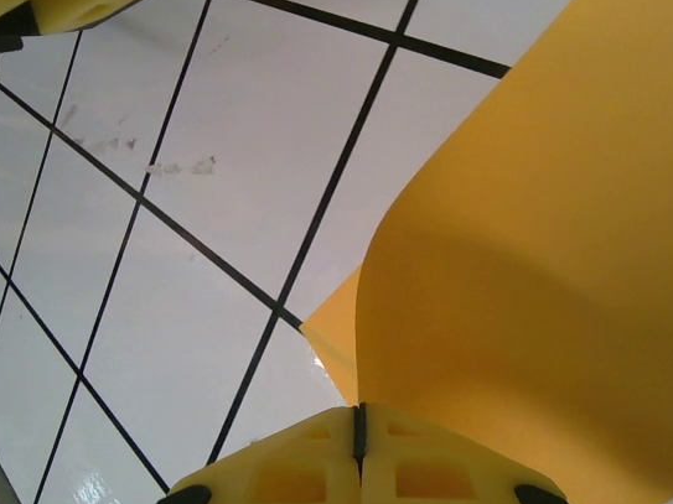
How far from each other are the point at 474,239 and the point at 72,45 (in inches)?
10.25

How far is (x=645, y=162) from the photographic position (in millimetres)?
110

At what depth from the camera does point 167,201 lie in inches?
8.62

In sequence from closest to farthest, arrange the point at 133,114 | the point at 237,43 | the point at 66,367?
the point at 237,43 < the point at 133,114 < the point at 66,367

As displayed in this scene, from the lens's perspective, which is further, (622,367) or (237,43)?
(237,43)

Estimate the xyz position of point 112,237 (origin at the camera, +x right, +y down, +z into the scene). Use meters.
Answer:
(-0.110, -0.007, 0.243)

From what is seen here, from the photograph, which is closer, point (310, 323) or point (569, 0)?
point (569, 0)

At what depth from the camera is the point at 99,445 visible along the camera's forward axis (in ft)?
0.79

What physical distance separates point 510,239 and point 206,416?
139 millimetres

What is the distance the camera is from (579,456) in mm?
116

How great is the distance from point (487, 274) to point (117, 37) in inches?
8.87

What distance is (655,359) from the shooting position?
10.7 centimetres

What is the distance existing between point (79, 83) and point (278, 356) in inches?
7.82

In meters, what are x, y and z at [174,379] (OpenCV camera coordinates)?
(-0.069, 0.054, 0.210)

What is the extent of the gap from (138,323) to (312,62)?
0.460 feet

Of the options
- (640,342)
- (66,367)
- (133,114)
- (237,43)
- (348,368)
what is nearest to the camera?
(640,342)

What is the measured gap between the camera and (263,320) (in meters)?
0.18

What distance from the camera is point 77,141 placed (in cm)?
26.8

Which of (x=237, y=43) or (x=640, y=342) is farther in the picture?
(x=237, y=43)

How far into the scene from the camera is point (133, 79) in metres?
0.24

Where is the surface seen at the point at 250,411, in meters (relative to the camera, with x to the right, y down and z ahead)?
(-0.032, 0.060, 0.183)

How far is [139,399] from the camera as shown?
8.80 inches
